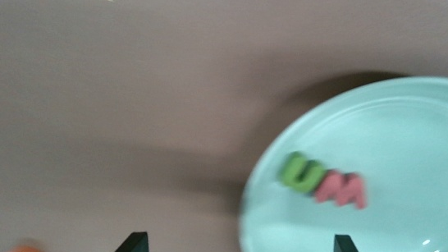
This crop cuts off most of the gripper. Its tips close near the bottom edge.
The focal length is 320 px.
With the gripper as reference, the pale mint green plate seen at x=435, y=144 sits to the right.
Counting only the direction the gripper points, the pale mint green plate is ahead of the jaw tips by forty-three millimetres.
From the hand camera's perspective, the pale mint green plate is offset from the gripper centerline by forty-three millimetres up.
